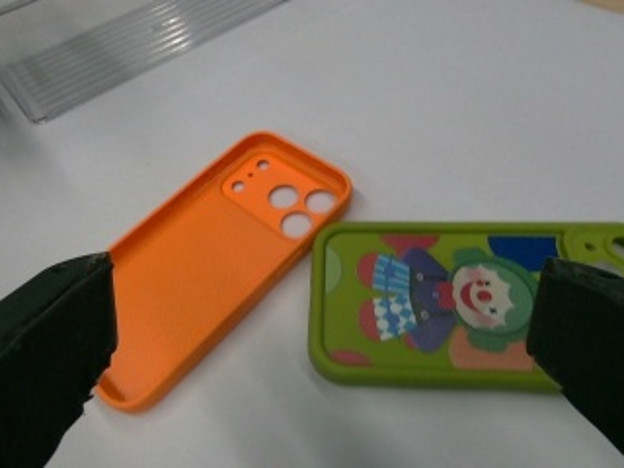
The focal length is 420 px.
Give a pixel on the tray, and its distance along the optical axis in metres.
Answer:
(98,45), 0.335 metres

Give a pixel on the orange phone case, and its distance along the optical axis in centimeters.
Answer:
(227,258), 20.8 centimeters

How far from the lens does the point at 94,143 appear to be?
0.267 metres

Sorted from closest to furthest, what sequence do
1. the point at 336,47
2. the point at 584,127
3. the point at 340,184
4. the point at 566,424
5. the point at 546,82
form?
the point at 566,424 < the point at 340,184 < the point at 584,127 < the point at 546,82 < the point at 336,47

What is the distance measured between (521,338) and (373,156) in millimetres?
121

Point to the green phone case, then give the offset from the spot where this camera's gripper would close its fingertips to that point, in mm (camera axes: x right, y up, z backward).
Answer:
(490,303), offset (73, -20, -66)

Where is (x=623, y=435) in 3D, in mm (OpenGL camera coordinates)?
(52, -34, -75)

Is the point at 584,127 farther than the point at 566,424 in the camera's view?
Yes

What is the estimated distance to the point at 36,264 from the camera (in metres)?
0.214

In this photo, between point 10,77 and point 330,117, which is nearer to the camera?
point 330,117

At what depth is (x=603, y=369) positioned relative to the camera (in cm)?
7.8

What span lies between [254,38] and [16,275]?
0.775 ft

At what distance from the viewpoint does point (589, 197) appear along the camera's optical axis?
0.219m

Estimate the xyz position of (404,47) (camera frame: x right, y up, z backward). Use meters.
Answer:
(0.064, 0.131, -0.303)

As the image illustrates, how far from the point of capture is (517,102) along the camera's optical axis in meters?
0.262

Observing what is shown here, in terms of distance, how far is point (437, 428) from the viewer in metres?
0.162

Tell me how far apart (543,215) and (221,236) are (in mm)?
159

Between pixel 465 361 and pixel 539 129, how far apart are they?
15.2 centimetres

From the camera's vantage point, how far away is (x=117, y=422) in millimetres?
167

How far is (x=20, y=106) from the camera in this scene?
28.9 centimetres
